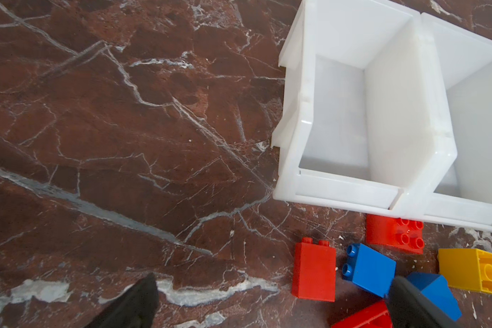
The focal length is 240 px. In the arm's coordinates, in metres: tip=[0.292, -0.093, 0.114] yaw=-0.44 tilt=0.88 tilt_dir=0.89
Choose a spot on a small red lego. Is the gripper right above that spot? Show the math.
Small red lego: pixel (392, 232)
Going straight down, the gripper lands at: (231, 275)
Offset right in the picture ≈ 0.143 m
Offset up in the picture ≈ 0.031 m
Picture right, in the arm's axes = (cos(yaw), sin(yaw)) = (cos(-0.44), sin(-0.44)) = (0.905, -0.426)
Picture up, in the arm's axes = (-sin(yaw), cos(yaw)) = (0.426, 0.905)
Move = offset right * picture right + offset up * picture up = 0.143 * (0.905, -0.426) + 0.031 * (0.426, 0.905) = (0.143, -0.033) m
New position = tip + move = (0.292, -0.093) + (0.143, -0.033) = (0.435, -0.126) m
Distance to move = sqrt(0.143^2 + (-0.033)^2) = 0.147 m
Lined up (within 0.02 m)? 0.147 >= 0.02, so no
